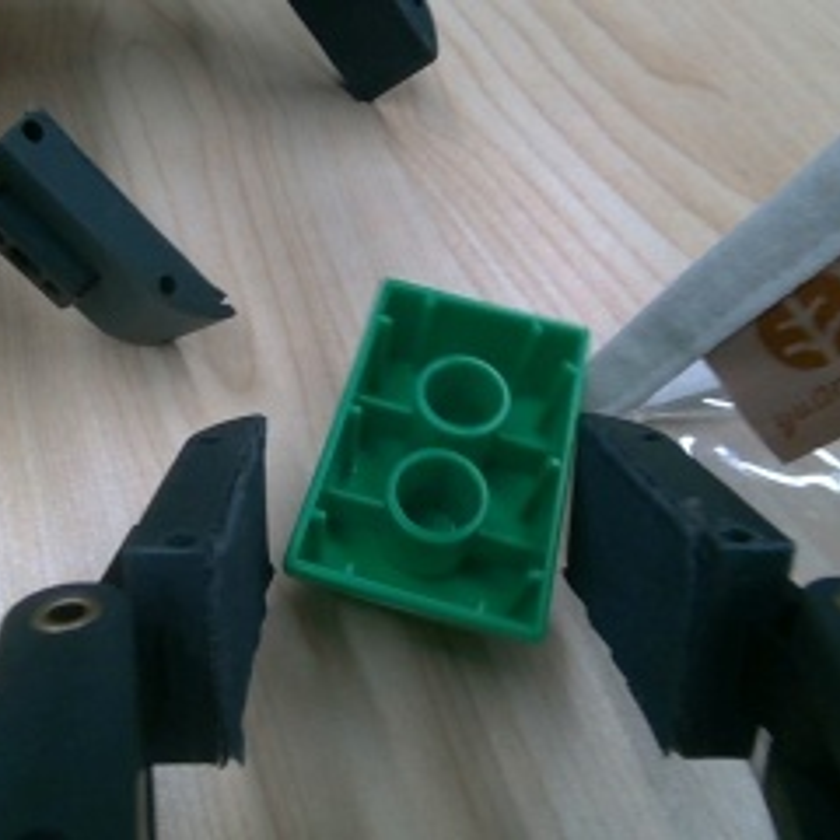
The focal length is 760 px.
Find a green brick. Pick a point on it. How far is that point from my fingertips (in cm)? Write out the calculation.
Where the fingertips would meet: pixel (416, 478), depth ≈ 11.2 cm
Green brick: pixel (439, 463), depth ≈ 8.8 cm
Forward = object depth - fingertip depth = 8.8 - 11.2 = -2.4 cm
Right of the fingertips ≈ 0.1 cm
Down from the fingertips ≈ -0.3 cm
Total distance = √(forward² + right² + down²) = √((-2.4)² + 0.1² + (-0.3)²) = 2.4 cm
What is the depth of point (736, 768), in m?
0.103
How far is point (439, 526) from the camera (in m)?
0.093
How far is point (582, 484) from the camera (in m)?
0.091
